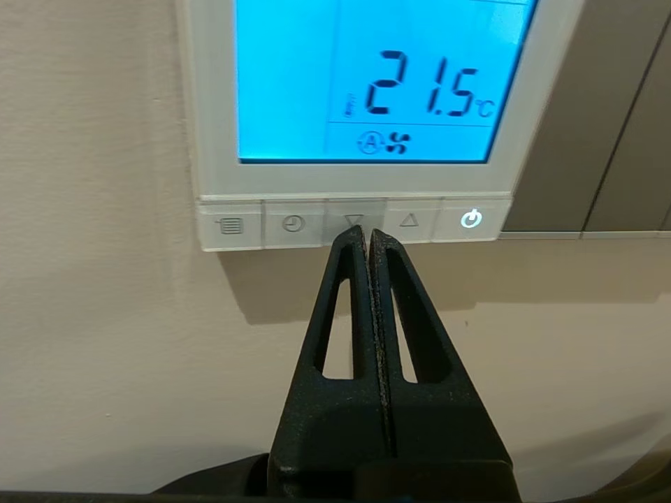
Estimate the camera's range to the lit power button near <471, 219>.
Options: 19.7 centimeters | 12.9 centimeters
12.9 centimeters

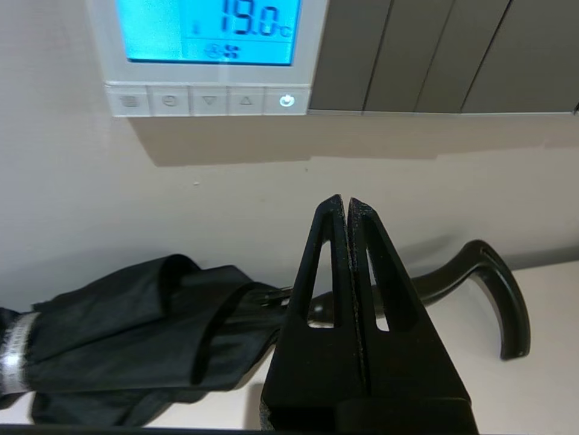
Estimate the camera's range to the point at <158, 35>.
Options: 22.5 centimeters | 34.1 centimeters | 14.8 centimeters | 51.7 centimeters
14.8 centimeters

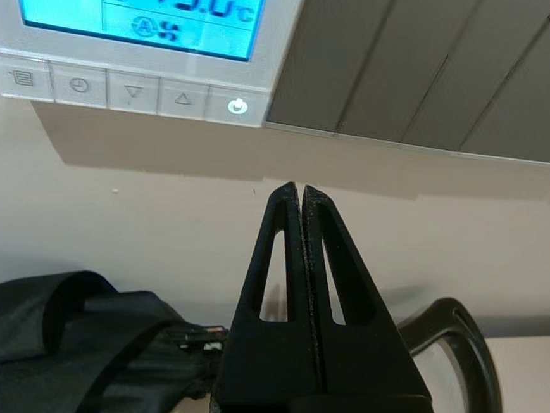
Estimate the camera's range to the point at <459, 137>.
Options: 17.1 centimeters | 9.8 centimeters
17.1 centimeters

